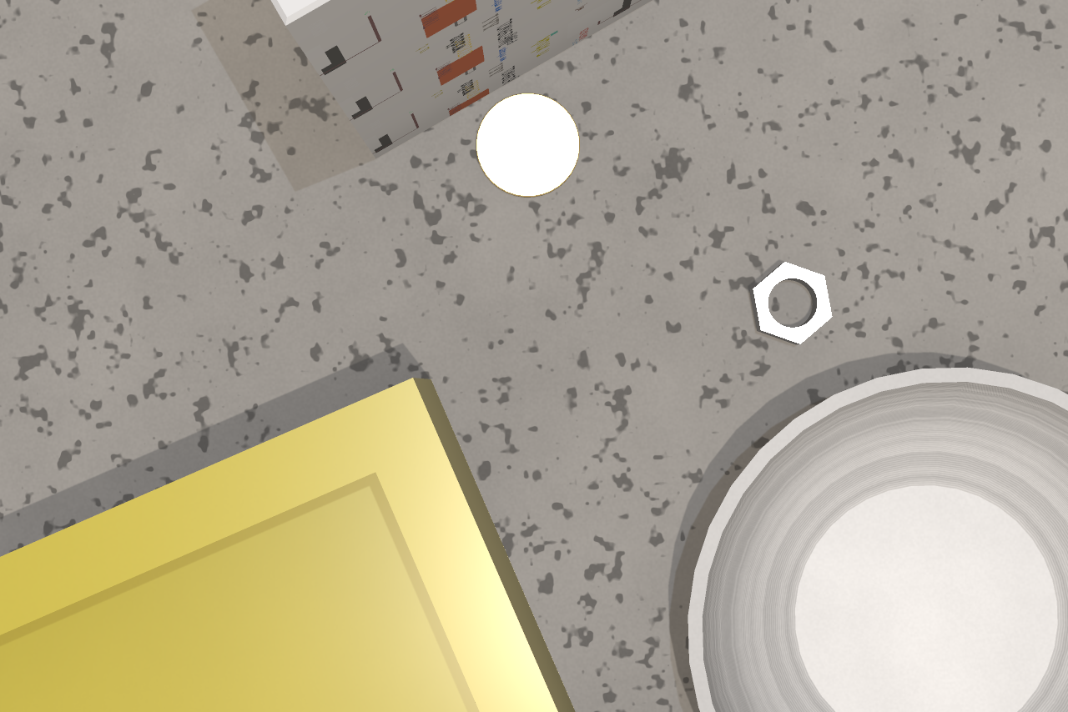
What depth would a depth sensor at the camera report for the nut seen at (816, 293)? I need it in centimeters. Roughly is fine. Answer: 49
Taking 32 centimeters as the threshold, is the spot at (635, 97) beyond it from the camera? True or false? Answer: true
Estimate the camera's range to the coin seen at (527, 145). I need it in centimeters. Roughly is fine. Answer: 49
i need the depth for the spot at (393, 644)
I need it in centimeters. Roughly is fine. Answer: 49
